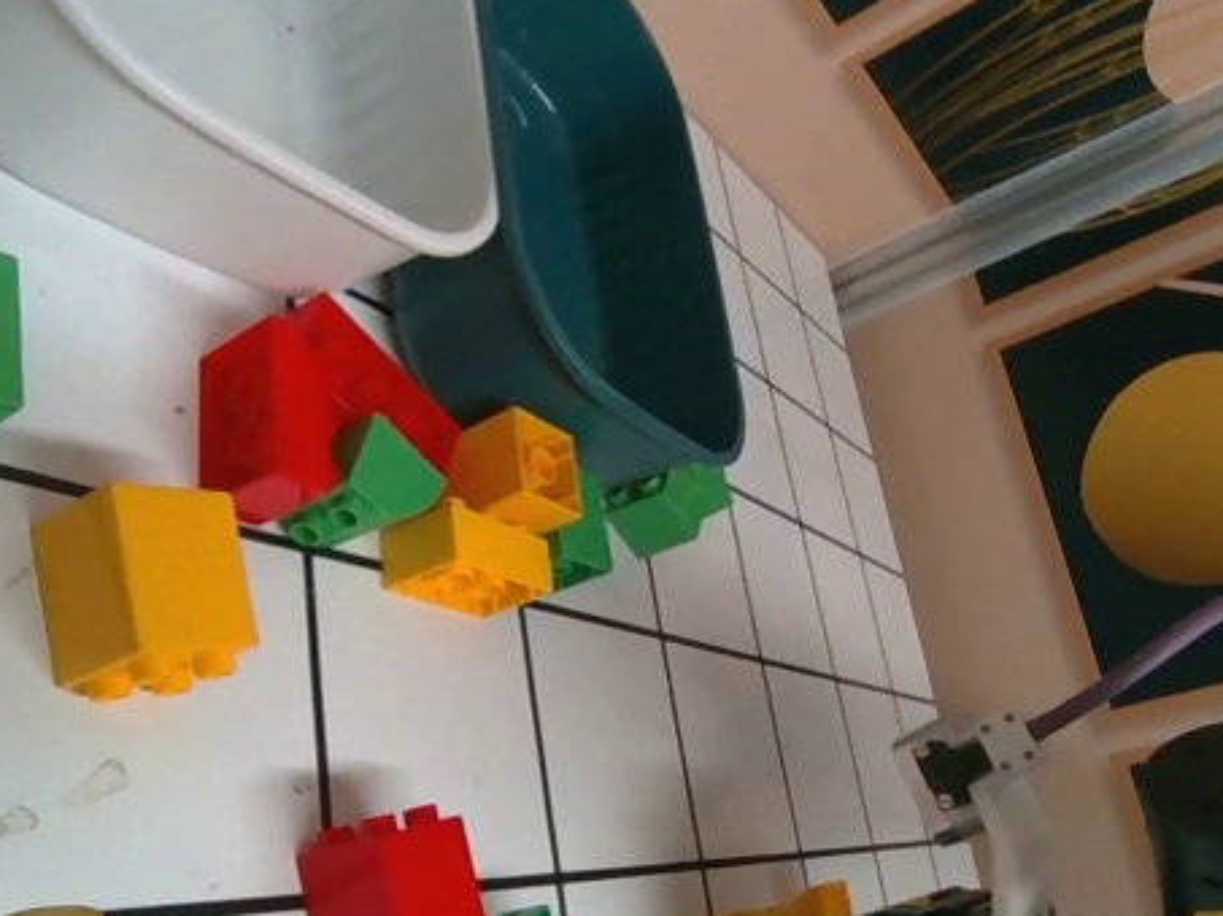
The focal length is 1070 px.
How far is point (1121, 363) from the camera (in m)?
0.831
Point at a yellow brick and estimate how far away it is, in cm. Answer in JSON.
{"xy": [144, 593], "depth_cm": 22.7}
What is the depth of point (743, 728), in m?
0.517
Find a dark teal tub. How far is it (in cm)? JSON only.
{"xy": [589, 303], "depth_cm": 50.4}
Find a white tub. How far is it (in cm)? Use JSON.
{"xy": [252, 93], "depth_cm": 34.9}
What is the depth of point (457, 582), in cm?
34.3
